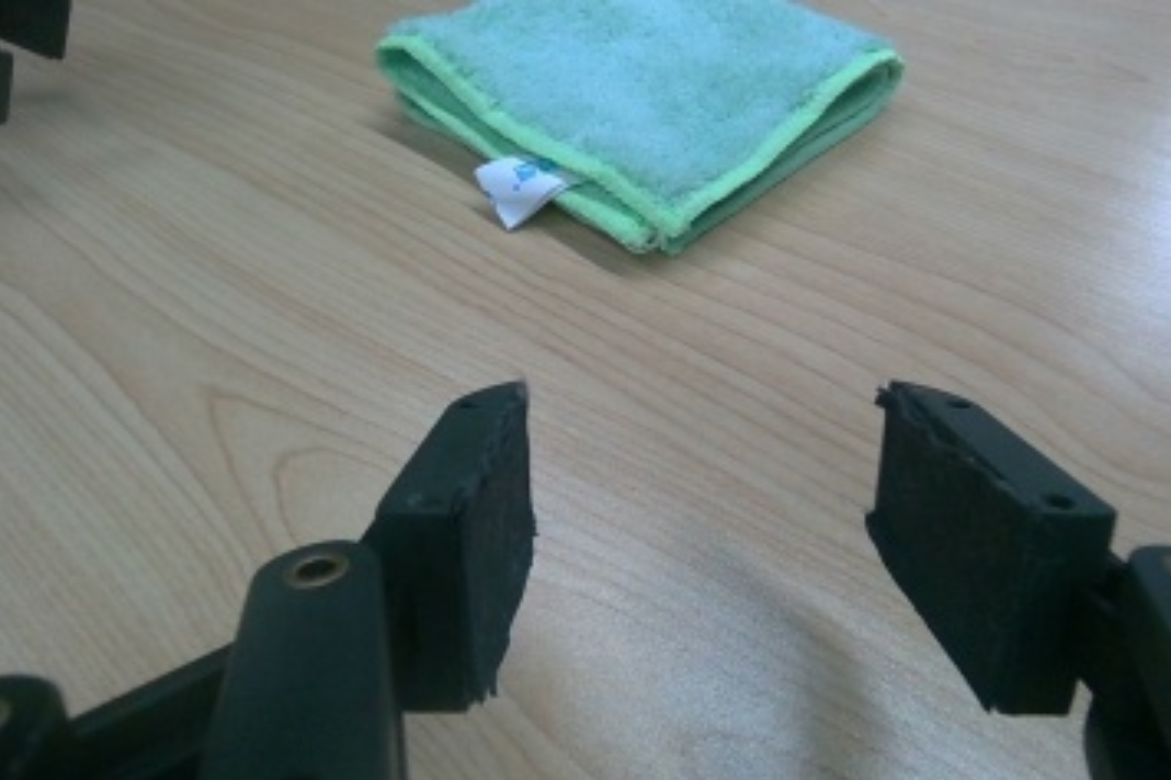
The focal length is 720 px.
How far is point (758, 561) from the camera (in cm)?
13.3
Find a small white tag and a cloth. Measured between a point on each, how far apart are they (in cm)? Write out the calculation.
Small white tag: pixel (514, 185), depth: about 19.5 cm
Cloth: pixel (656, 90), depth: about 21.4 cm
Difference across the image: about 5.2 cm
Depth difference = 21.4 - 19.5 = 1.9 cm
Straight-line distance = sqrt(difference across the image^2 + depth difference^2) = sqrt(5.2^2 + 1.9^2) = 5.5 cm
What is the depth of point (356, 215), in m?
0.208
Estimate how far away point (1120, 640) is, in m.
0.065
